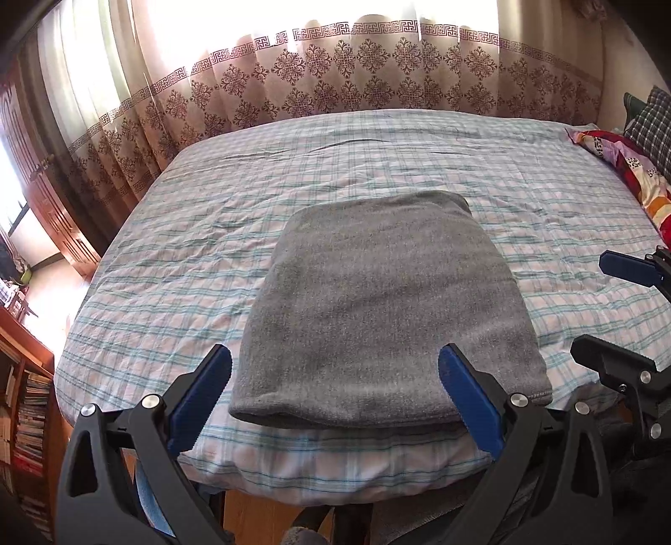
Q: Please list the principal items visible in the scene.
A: Bed, folded cloth, curtains, pillows, books, gripper fingers
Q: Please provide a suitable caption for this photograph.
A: Robotic grippers are positioned before a neatly made bed in a curtained room.
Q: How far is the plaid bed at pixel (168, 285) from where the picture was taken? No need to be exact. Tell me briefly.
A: About 13 inches.
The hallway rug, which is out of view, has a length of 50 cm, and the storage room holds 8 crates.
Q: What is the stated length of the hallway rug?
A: The stated length of the hallway rug is 50 cm.
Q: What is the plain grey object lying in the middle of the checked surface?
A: It is a folded piece of grey fabric.
